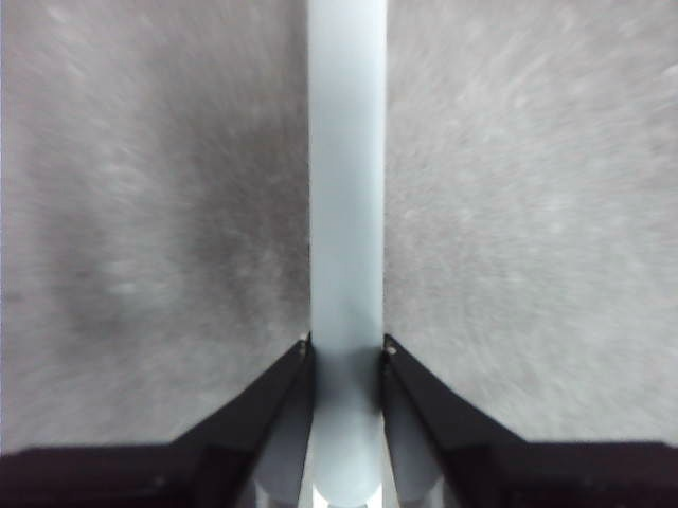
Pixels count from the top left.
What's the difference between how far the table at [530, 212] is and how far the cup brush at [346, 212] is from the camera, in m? 0.147 meters
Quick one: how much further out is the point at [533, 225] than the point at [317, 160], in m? 0.145 meters
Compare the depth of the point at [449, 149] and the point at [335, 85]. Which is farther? The point at [449, 149]
